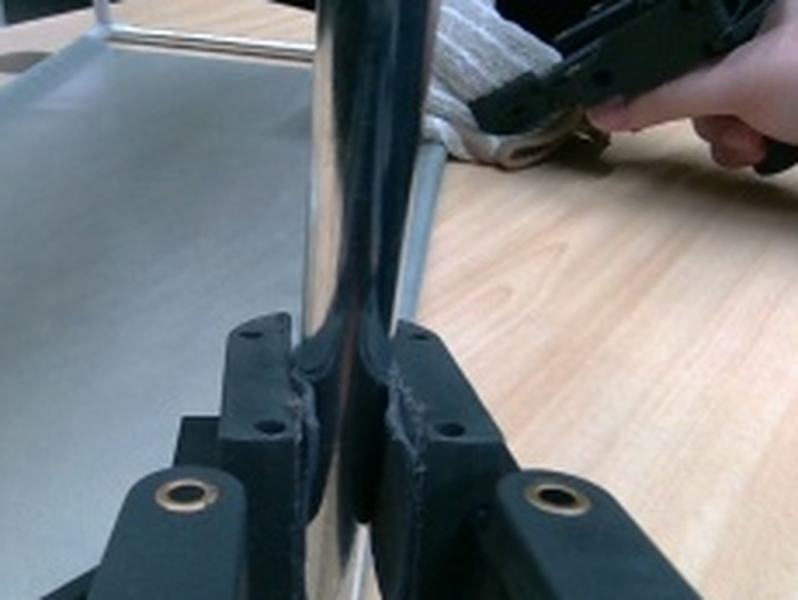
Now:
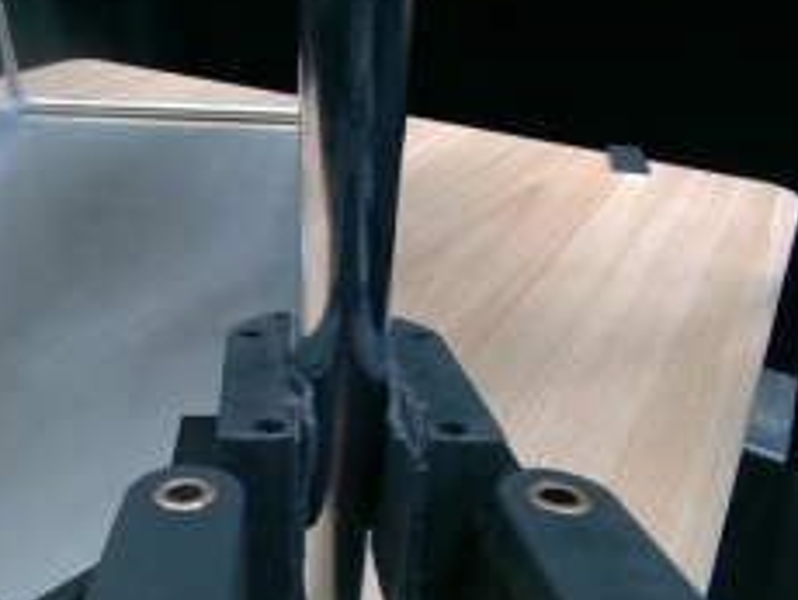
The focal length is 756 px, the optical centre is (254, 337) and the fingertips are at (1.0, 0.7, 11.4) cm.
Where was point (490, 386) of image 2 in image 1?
[625, 367]
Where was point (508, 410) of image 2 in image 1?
[645, 394]
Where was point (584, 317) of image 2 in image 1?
[728, 301]
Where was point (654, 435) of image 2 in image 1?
out of view
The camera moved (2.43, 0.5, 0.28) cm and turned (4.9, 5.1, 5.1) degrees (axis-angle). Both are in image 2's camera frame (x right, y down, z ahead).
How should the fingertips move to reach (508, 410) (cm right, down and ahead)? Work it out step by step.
Same point in image 1: (645, 394)
Lens distortion: small
Corrected for the turn = (645, 394) rotated by (-4.9, -5.1, -5.1) degrees = (572, 425)
Parallax in x = 572 - 508 = 64 px
Pixels from centre = 572 - 254 = 318 px
Depth = (focal length · move right - pixels from centre · move ahead) / parallax = (756 · 2.43 - 318 · 0.28) / 64 = (1837.08 - 89.04) / 64 = 1748.04 / 64 = 27.3 cm
Right of the camera = (x - centre x) · depth / focal length = (508 - 254) · 27.3 / 756 = 9.2 cm
Down from the camera = (y - centre y) · depth / focal length = (410 - 337) · 27.3 / 756 = 2.6 cm
Offset = (right, down, depth) - fingertips = (9.2, 2.6, 27.3) - (1.0, 0.7, 11.4) = (8.2, 1.9, 15.9) cm
Between the fingers? no
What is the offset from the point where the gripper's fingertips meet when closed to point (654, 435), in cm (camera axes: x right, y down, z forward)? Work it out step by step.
Same point in image 1: out of view, so can't triangulate
Depth ≈ 25.2 cm
Right of the camera = (x - centre x) · depth / focal length = (654 - 254) · 25.2 / 756 = 13.3 cm
Down from the camera = (y - centre y) · depth / focal length = (435 - 337) · 25.2 / 756 = 3.3 cm
Offset = (right, down, depth) - fingertips = (13.3, 3.3, 25.2) - (1.0, 0.7, 11.4) = (12.3, 2.6, 13.8) cm
Between the fingers? no
